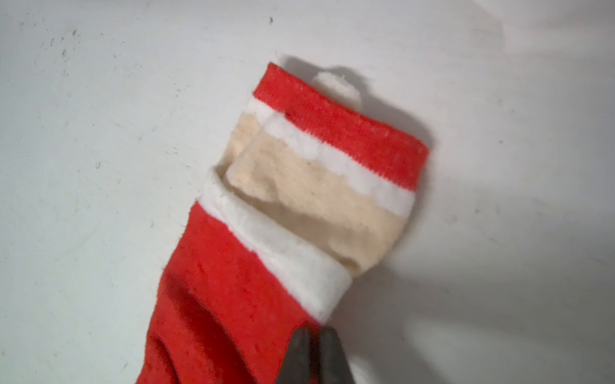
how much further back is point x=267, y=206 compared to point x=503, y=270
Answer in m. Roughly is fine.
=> 0.02
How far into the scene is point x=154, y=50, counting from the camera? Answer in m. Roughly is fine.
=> 0.17
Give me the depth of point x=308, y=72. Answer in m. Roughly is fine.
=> 0.13
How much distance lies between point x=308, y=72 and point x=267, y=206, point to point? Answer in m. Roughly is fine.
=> 0.05
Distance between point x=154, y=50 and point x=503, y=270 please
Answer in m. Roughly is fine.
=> 0.18
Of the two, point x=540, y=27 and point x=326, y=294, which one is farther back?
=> point x=326, y=294
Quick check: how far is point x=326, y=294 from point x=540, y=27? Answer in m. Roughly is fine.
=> 0.09
